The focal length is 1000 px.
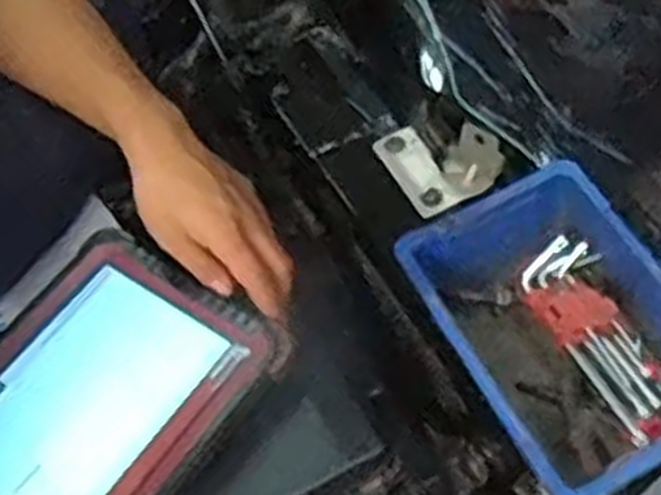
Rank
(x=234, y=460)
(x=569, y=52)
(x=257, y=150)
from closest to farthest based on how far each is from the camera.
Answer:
1. (x=234, y=460)
2. (x=569, y=52)
3. (x=257, y=150)

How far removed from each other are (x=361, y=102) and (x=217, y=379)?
1.086ft

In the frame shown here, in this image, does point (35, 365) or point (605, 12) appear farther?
point (605, 12)

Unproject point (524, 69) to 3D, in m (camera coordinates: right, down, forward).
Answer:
(0.154, -0.142, 0.790)

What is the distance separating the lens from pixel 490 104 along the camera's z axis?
0.768m

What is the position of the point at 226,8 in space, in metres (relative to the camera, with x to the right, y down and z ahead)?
(-0.099, -0.228, 0.976)

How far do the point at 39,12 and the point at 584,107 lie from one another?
41.3 centimetres

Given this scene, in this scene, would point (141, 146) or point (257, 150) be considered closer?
point (141, 146)

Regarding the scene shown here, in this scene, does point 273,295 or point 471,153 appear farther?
point 471,153

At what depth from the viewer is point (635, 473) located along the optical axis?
594 mm

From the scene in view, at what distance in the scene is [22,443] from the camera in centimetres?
69.2

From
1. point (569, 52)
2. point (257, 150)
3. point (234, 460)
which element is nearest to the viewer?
point (234, 460)

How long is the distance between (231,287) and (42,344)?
0.138 metres

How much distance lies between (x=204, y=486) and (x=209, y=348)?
97mm

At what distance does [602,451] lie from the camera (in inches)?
26.73

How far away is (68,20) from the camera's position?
2.452 ft

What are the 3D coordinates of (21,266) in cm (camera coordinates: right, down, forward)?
(-26.0, 1.6, 87.3)

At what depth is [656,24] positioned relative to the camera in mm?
853

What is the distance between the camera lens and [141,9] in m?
1.052

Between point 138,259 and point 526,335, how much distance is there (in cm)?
29.3

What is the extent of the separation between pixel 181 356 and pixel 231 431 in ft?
0.212

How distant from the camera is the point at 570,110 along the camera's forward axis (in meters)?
0.779

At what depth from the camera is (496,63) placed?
0.787 metres
